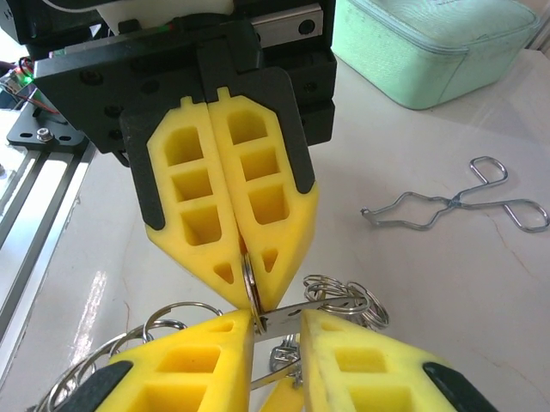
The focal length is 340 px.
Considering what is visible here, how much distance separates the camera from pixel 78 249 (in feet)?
0.882

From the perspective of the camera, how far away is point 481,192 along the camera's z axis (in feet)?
1.228

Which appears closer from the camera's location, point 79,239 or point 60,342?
point 60,342

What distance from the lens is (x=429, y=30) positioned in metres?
0.398

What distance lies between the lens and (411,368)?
0.062 meters

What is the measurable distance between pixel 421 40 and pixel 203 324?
0.427m

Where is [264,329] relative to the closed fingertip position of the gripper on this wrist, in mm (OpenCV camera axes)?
(-4, 3, 6)

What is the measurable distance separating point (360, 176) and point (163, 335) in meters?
0.245

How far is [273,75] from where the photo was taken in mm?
104

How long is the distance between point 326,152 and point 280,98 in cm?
28.3

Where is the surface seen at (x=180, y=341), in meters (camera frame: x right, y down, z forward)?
(-0.020, 0.029, 0.072)

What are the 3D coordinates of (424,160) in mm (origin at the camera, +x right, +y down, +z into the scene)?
(177, -54, 394)

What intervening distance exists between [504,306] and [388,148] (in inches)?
7.85

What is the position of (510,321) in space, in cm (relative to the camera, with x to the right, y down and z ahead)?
(20.2, 9.8, 28.4)

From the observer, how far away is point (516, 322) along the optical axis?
0.931ft

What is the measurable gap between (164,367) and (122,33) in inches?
4.14

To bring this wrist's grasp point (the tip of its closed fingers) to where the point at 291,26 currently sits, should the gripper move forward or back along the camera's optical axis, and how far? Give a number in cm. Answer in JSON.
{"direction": "forward", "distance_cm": 2.6}

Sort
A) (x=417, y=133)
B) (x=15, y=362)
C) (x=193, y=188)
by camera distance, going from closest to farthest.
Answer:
1. (x=193, y=188)
2. (x=15, y=362)
3. (x=417, y=133)

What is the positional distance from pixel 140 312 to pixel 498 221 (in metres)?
0.355

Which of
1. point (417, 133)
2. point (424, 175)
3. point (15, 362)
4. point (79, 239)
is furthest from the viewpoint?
point (417, 133)

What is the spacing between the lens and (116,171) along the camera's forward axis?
32.1 centimetres

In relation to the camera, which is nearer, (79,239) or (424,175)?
(79,239)

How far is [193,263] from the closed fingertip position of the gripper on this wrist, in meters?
0.029

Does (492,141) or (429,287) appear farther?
(492,141)

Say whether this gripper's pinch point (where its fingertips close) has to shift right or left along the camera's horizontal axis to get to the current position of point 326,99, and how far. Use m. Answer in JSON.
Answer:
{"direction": "right", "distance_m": 0.022}

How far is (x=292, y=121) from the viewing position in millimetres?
101

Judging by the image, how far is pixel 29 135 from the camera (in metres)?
0.328
